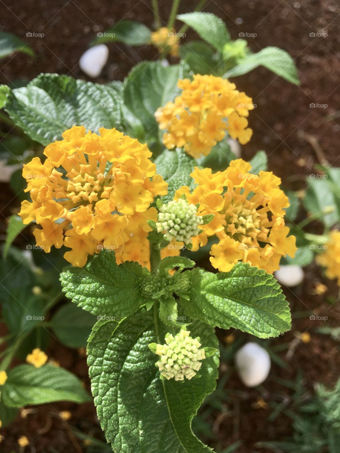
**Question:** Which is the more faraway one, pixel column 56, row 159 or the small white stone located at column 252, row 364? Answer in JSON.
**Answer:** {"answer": "small white stone located at column 252, row 364"}

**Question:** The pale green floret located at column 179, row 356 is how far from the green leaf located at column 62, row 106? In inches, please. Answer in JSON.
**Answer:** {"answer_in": 4.0}

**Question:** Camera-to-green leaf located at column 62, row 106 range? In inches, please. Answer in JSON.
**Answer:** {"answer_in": 8.3}

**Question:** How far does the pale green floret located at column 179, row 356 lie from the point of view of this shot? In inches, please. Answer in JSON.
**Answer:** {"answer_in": 6.3}

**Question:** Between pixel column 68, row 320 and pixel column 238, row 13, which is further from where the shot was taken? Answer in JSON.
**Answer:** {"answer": "pixel column 238, row 13"}

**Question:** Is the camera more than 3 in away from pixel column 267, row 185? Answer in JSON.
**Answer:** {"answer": true}

